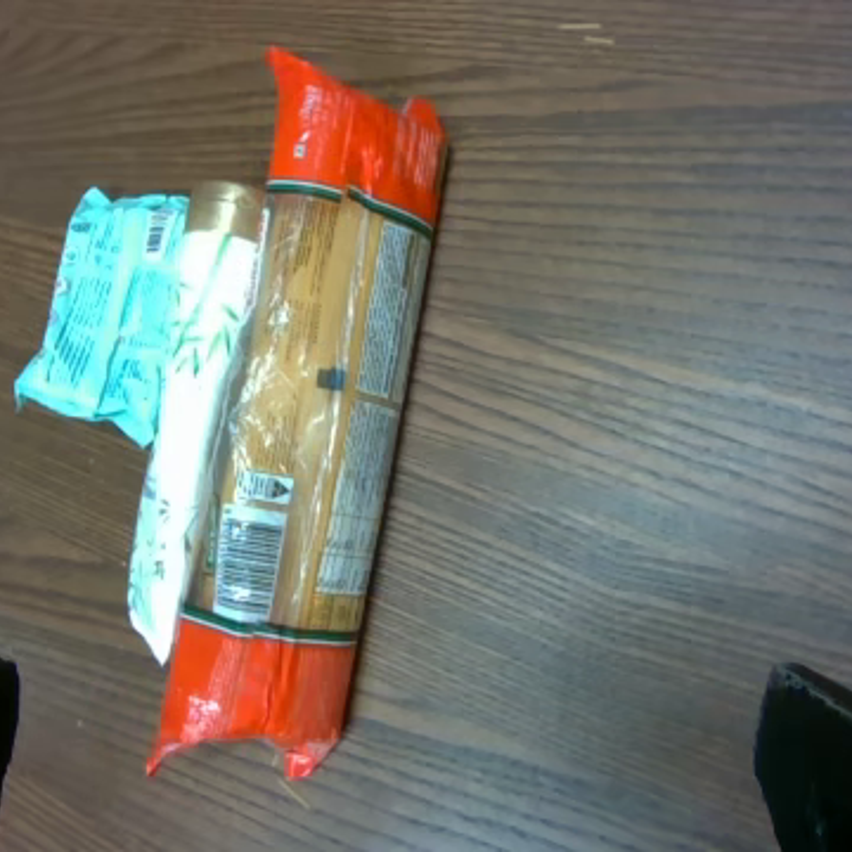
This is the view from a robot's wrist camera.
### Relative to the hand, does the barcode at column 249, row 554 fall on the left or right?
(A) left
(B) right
A

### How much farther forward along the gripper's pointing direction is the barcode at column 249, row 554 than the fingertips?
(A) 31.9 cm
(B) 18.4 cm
B

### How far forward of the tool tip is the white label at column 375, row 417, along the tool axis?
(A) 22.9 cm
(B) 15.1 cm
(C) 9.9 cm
A

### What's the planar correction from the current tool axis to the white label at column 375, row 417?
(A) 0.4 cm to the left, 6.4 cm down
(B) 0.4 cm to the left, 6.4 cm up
A

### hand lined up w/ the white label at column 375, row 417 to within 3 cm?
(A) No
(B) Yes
A

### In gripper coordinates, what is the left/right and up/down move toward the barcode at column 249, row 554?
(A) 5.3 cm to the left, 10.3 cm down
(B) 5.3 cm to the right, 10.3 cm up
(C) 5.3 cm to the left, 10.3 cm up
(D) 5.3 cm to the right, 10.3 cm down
A

